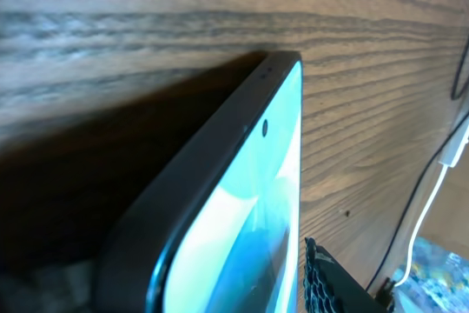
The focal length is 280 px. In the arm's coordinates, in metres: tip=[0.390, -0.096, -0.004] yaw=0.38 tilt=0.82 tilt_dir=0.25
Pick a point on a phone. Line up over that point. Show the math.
Phone: pixel (200, 253)
Going straight down, the gripper lands at: (237, 236)
Error right in the picture ≈ -0.030 m
Error up in the picture ≈ 0.039 m, ignoring height (the point only appears below the landing spot because of the viewpoint)
Picture right, in the arm's axes = (cos(yaw), sin(yaw)) = (cos(0.38), sin(0.38)) = (0.929, 0.371)
Picture up, in the arm's axes = (-sin(yaw), cos(yaw)) = (-0.371, 0.929)
Move = error right × picture right + error up × picture up = -0.030 × (0.929, 0.371) + 0.039 × (-0.371, 0.929) = (-0.042, 0.025) m
New position = tip + move = (0.390, -0.096) + (-0.042, 0.025) = (0.348, -0.071) m
Distance to move = √((-0.042)² + 0.025²) = 0.049 m
Lined up already (within 0.02 m)? 0.049 ≥ 0.02, so no
